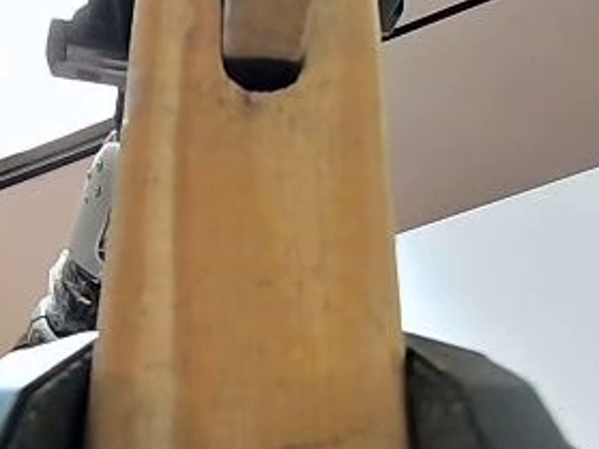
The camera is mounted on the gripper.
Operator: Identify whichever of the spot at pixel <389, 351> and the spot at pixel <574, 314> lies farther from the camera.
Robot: the spot at pixel <574, 314>
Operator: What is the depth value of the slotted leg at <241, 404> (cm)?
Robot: 7.9 centimetres
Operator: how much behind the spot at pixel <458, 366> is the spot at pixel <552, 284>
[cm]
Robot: 51.2 centimetres
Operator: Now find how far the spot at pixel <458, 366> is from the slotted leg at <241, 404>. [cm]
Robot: 2.7 centimetres
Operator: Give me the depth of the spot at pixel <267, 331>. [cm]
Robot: 8.4 centimetres
